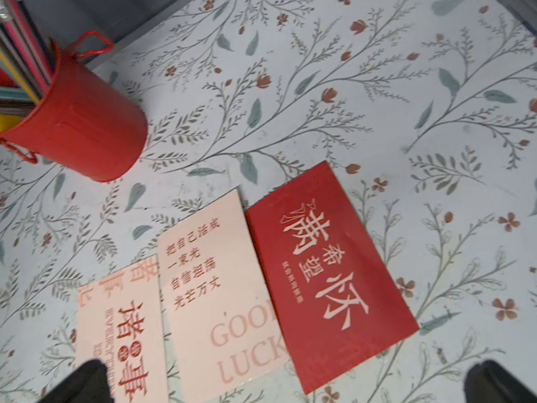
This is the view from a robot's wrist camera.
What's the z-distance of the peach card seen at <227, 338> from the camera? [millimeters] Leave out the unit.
296

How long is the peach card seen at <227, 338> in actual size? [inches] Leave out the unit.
5.6

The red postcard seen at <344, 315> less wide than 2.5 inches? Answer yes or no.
no

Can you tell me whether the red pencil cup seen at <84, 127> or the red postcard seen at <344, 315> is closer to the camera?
red postcard

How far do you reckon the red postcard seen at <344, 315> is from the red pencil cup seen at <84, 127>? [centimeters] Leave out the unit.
27.7

